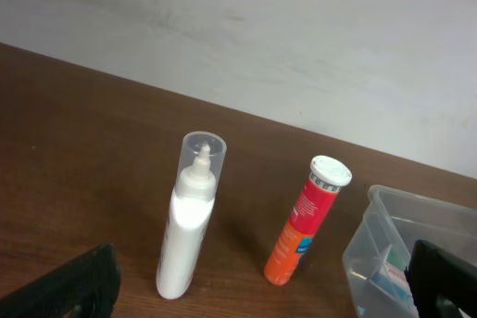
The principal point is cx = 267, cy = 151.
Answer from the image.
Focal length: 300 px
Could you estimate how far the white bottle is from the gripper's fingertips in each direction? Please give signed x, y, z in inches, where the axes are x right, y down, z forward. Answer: (-1.6, -1.5, 4.1)
